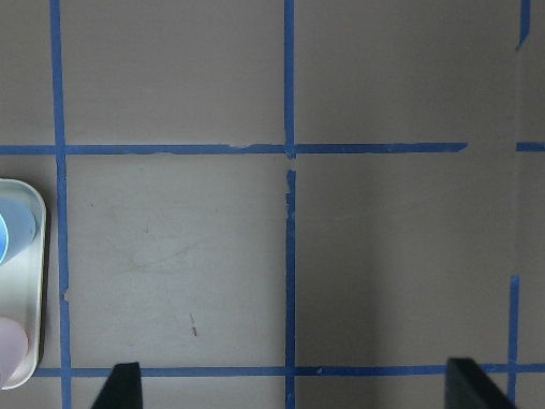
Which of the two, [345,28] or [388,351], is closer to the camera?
[345,28]

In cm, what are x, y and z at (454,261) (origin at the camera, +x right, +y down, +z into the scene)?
(19.4, 6.1, 54.2)

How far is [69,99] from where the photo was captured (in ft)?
1.650

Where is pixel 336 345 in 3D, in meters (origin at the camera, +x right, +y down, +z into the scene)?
(0.069, 0.152, 0.545)

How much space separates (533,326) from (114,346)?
1.489 feet

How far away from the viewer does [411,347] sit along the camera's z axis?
54.9cm

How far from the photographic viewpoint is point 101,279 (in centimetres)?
52.4

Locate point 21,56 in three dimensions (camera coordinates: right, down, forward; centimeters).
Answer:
(-25.6, -15.2, 49.6)

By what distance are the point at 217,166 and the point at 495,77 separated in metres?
0.303

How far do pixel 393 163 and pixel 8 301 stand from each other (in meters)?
0.432

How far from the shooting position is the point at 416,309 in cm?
54.5

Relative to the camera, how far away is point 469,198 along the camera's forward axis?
0.535m

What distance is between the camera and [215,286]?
53.1 cm

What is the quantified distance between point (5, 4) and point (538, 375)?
68.6 cm

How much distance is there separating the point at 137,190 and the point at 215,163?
0.086 metres

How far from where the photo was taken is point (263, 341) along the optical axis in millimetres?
540

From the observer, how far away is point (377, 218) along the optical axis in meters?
0.532

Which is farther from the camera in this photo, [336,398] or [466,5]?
[336,398]

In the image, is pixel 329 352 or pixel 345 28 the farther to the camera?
pixel 329 352

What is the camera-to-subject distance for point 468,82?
52.2 centimetres

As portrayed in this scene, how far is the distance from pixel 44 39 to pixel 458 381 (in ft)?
1.655
